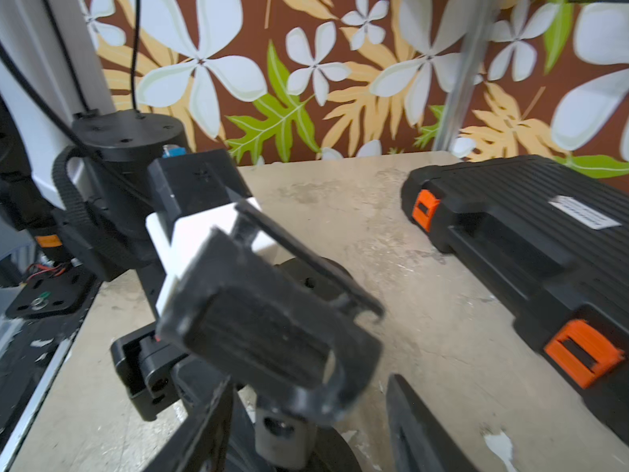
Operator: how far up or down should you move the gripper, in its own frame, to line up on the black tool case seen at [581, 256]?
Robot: down by 49 mm
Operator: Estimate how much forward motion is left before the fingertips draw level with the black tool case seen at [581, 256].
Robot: 177 mm
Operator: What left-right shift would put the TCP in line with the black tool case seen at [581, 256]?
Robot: right by 278 mm
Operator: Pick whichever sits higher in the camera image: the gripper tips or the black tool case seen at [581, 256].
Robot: the black tool case seen at [581, 256]
